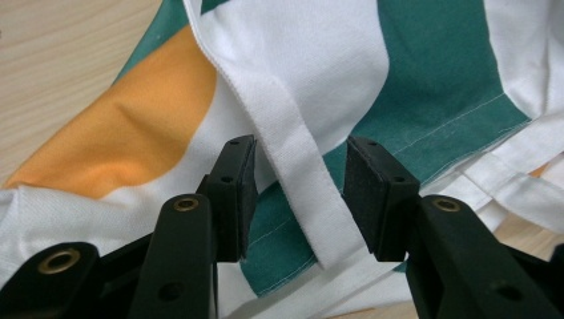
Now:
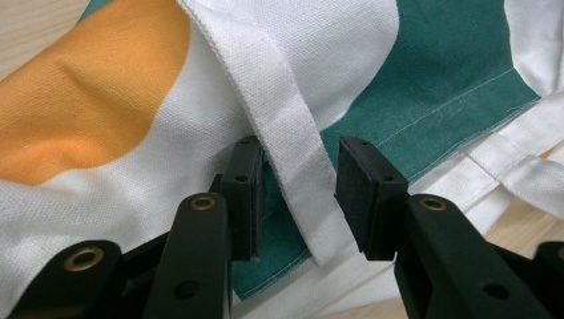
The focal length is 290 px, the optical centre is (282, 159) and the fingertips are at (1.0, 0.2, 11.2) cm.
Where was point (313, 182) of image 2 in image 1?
[317, 197]
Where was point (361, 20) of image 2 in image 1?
[355, 63]
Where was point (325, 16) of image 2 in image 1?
[325, 61]
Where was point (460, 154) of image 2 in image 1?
[456, 172]
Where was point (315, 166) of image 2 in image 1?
[319, 183]
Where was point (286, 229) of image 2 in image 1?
[296, 238]
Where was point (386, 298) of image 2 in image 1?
[388, 303]
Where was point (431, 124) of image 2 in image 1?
[426, 145]
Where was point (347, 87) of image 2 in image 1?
[347, 116]
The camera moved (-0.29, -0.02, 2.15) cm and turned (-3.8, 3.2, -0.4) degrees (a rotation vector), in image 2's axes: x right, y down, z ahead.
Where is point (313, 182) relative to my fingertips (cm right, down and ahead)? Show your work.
In image 1: (317, 197)
Lens distortion: small, but there's too little parallax to triangulate reliably
Estimated depth ≈ 10.5 cm
Right of the camera = (x − centre x) × depth ÷ focal length = (313 − 282) × 10.5 ÷ 290 = 1.1 cm
Down from the camera = (y − centre y) × depth ÷ focal length = (182 − 159) × 10.5 ÷ 290 = 0.8 cm
From the fingertips = (right, down, depth) − fingertips = (1.1, 0.8, 10.5) − (1.0, 0.2, 11.2) = (0.1, 0.6, -0.7) cm
Between the fingers? yes
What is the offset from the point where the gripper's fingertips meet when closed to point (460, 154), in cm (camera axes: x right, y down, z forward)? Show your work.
In image 1: (456, 172)
Lens distortion: small
With the camera's turn undone = (456, 172) rotated by (3.8, -3.2, 0.4) degrees = (434, 154)
Parallax in x = 434 − 460 = -26 px
Pixels from centre = 434 − 282 = 152 px
Depth = (focal length × move right − pixels from centre × move ahead) ÷ parallax = (290 × (-0.29) − 152 × 2.15) ÷ (-26) = (-84.1 − 326.8) ÷ (-26) = -410.9 ÷ (-26) = 15.8 cm
Right of the camera = (x − centre x) × depth ÷ focal length = (460 − 282) × 15.8 ÷ 290 = 9.7 cm
Down from the camera = (y − centre y) × depth ÷ focal length = (154 − 159) × 15.8 ÷ 290 = -0.3 cm
From the fingertips = (right, down, depth) − fingertips = (9.7, -0.3, 15.8) − (1.0, 0.2, 11.2) = (8.7, -0.5, 4.6) cm
Between the fingers? no
